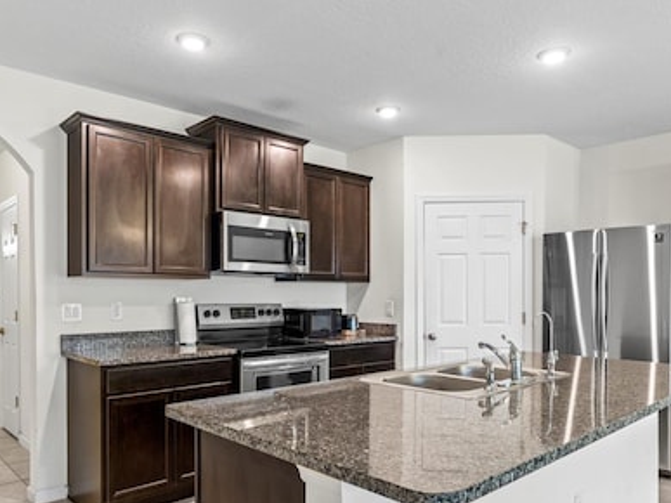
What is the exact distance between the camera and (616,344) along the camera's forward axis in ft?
12.8

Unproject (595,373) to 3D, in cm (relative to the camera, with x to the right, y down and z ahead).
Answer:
(114, 54, 239)

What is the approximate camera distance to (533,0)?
8.33 ft

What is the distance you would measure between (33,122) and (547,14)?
2.88 meters

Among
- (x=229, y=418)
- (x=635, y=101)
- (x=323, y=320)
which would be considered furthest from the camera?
(x=323, y=320)

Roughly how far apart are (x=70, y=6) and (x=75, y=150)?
3.21ft

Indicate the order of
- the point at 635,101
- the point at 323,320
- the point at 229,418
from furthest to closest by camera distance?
1. the point at 323,320
2. the point at 635,101
3. the point at 229,418

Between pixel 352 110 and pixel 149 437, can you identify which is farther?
pixel 352 110

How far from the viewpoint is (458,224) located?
4.68 m

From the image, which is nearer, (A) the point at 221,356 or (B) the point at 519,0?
(B) the point at 519,0

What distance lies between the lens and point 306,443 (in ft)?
4.04

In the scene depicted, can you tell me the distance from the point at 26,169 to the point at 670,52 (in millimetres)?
3683

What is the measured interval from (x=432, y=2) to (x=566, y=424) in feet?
6.32

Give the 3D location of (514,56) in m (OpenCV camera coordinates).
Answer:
(0.98, -1.06, 3.12)

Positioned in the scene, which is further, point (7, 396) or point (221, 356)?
point (7, 396)

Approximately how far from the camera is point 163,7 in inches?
102

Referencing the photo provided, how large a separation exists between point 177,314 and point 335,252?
1.47 m

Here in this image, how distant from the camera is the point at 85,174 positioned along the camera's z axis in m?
3.21

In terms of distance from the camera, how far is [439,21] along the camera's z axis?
8.98 ft

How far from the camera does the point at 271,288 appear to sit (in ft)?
14.8

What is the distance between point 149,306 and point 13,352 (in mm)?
1817

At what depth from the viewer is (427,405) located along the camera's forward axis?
67.8 inches

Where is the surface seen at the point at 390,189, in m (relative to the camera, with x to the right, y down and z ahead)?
(0.48, -0.52, 4.82)
